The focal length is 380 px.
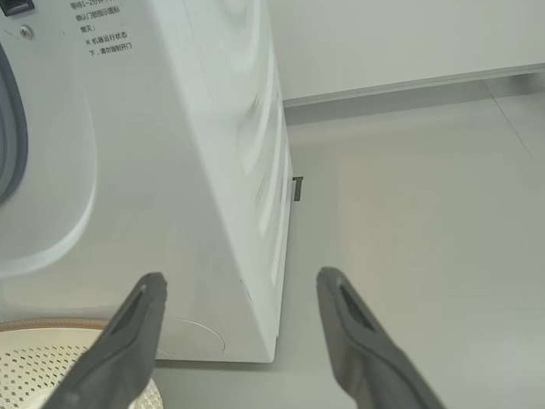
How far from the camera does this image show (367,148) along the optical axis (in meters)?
0.813

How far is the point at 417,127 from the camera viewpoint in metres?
0.837

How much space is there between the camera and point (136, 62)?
231 mm

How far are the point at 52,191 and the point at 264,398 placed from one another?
0.349m

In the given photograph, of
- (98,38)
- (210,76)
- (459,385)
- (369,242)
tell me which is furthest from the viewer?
(369,242)

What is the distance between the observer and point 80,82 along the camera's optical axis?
24.4cm

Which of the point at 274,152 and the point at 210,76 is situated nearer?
the point at 210,76

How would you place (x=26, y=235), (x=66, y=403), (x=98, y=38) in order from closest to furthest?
(x=66, y=403)
(x=98, y=38)
(x=26, y=235)

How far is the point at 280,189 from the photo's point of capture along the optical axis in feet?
1.953

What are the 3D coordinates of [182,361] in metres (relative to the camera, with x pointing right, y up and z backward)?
(-0.131, -0.226, -0.527)

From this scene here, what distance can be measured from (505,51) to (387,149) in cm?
28.7

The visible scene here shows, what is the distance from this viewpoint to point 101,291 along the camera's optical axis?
0.402 metres

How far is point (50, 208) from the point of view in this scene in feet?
1.151

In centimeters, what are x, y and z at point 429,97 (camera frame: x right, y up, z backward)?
(35.3, 24.3, -91.3)

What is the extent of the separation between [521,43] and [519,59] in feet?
0.102

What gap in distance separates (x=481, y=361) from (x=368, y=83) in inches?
22.10

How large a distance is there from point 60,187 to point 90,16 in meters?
0.171

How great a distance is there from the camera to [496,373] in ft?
1.474

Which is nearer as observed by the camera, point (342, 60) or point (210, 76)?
point (210, 76)

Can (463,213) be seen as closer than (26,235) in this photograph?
No

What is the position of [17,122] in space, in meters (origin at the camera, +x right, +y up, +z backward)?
(-0.203, 0.066, -0.290)

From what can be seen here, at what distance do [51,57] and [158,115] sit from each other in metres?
0.085

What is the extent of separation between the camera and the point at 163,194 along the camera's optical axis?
29.8 cm
